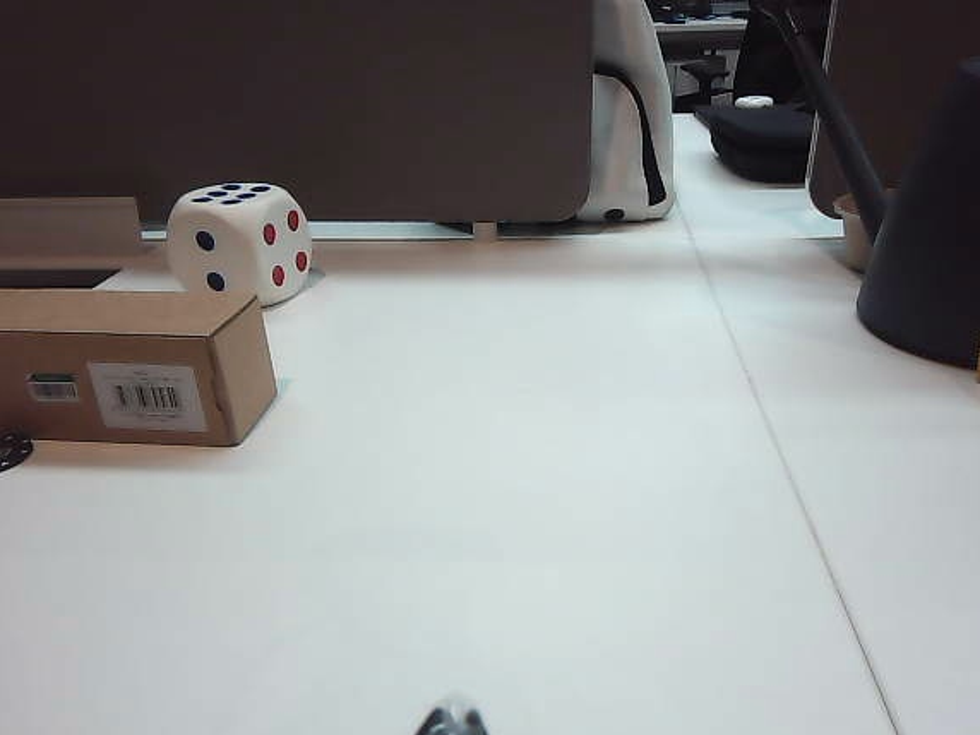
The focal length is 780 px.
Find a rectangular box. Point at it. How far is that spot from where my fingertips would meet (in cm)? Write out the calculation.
Where the fingertips would meet: at (454, 712), depth: about 9.6 cm
Rectangular box: at (115, 367), depth: about 42.2 cm
Forward = object depth - fingertip depth = 42.2 - 9.6 = 32.6 cm
Right of the fingertips: about -21.3 cm
Down from the fingertips: about -5.9 cm
Straight-line distance = sqrt(forward^2 + right^2 + down^2) = sqrt(32.6^2 + (-21.3)^2 + (-5.9)^2) = 39.4 cm
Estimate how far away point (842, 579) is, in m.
0.334
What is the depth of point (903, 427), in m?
0.442
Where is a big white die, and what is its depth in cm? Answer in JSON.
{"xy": [237, 235], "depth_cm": 58.1}
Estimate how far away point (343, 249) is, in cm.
75.0
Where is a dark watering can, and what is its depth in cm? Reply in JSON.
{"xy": [968, 239], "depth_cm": 48.1}
